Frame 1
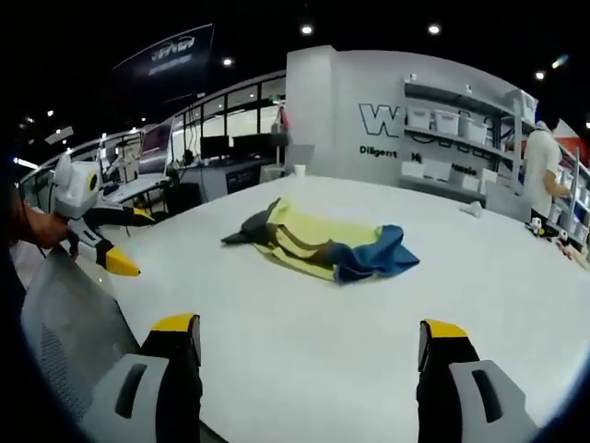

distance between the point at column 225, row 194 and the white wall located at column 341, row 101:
6.7 ft.
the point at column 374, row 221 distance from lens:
1.8 ft.
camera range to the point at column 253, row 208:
2.1 ft.
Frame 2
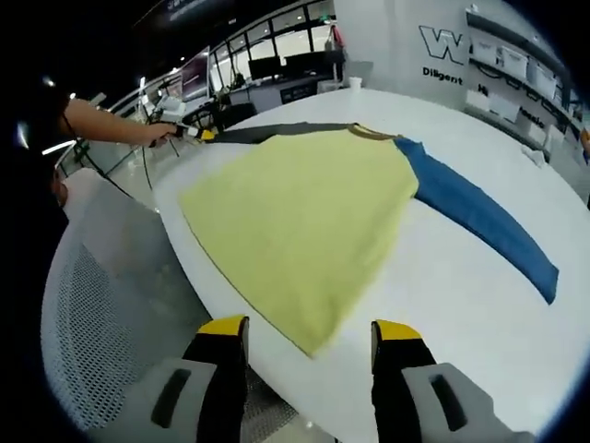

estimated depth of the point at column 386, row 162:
1.0 ft.
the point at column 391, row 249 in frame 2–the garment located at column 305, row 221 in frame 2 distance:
0.4 ft.
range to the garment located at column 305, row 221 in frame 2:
0.8 ft.
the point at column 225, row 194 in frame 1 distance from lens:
7.2 ft.
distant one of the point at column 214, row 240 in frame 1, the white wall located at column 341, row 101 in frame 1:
The white wall located at column 341, row 101 in frame 1.
